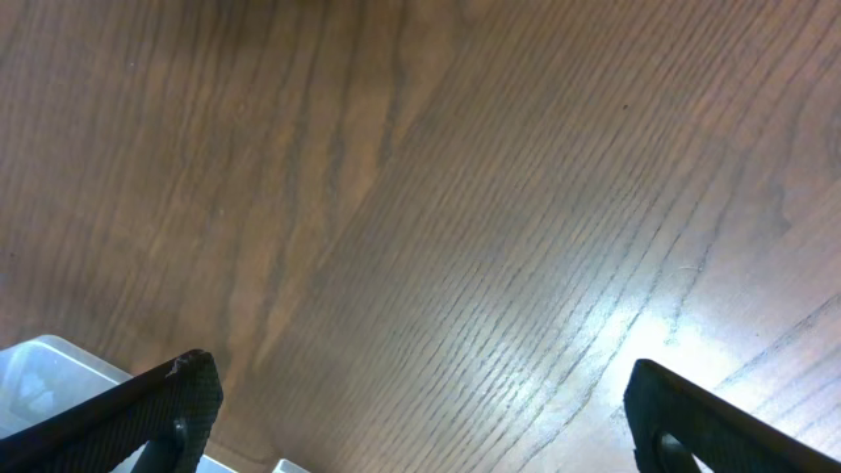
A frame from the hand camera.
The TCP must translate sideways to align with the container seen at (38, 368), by 23.5 cm left.
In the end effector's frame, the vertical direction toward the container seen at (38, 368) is down.
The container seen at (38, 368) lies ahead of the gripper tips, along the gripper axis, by 13.0 cm.
